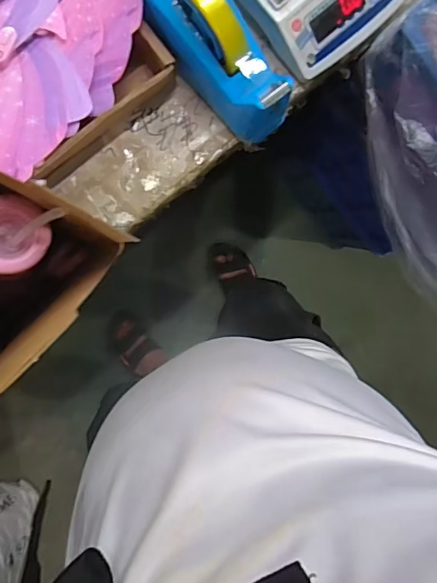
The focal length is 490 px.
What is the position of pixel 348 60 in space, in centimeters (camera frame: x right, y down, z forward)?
(15.9, -28.2, 55.6)

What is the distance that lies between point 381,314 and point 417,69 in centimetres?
87.6

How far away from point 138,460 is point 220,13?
0.367m

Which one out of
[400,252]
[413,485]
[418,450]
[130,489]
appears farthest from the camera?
[400,252]

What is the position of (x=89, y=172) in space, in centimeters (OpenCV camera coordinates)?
(-14.3, -13.5, 53.9)

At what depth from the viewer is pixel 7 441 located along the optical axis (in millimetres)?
1315

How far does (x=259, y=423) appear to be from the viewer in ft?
1.014

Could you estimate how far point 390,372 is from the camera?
1299mm

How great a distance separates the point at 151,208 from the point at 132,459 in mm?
296

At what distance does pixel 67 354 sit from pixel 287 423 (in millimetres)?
1047

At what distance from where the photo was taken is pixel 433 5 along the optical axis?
0.436m

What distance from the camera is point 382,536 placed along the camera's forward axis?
213 millimetres

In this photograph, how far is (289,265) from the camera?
4.184 feet

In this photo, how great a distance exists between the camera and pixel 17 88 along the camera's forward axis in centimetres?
47.1

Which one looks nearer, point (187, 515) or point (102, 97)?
point (187, 515)

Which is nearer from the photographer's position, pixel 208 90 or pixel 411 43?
pixel 411 43

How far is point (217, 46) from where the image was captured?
1.458ft

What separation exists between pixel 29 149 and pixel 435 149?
15.96 inches

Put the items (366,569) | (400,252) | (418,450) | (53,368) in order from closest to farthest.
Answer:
(366,569)
(418,450)
(400,252)
(53,368)

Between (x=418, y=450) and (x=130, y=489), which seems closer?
(x=418, y=450)

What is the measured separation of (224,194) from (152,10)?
708 millimetres

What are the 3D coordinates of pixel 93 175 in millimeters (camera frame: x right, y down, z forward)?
(-138, -131, 540)

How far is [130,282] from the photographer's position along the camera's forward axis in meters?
1.264
